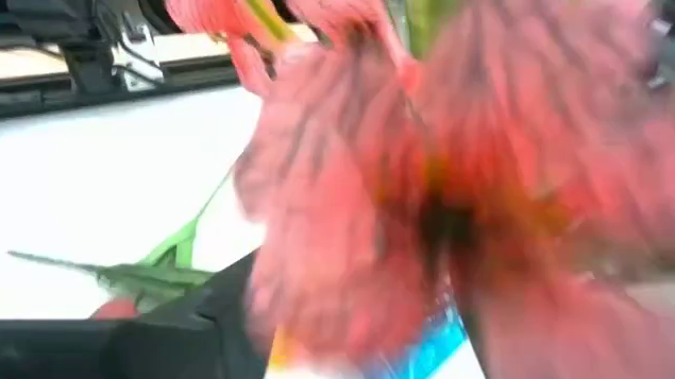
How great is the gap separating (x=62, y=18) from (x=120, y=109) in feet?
0.398

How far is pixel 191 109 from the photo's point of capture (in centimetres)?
49.4

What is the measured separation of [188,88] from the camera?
1.701 feet

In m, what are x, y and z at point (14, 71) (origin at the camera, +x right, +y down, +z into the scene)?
(-0.465, -0.170, 0.492)

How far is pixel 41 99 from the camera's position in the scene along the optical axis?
446mm

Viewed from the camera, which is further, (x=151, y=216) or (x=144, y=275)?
(x=151, y=216)

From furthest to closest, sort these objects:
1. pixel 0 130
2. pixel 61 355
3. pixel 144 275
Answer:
pixel 0 130 → pixel 144 275 → pixel 61 355

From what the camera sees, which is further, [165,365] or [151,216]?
[151,216]

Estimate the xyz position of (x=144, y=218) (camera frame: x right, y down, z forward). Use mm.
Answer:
(-208, 31, 367)

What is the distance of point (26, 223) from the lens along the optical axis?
34.4cm

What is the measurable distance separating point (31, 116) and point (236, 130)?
259mm

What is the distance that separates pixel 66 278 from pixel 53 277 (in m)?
0.011

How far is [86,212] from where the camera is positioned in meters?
0.361

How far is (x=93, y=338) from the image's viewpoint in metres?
0.034

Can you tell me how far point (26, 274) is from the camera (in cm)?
31.2

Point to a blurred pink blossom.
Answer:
[443, 168]

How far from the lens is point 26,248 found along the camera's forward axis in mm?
327

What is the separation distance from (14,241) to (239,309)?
39.6 centimetres
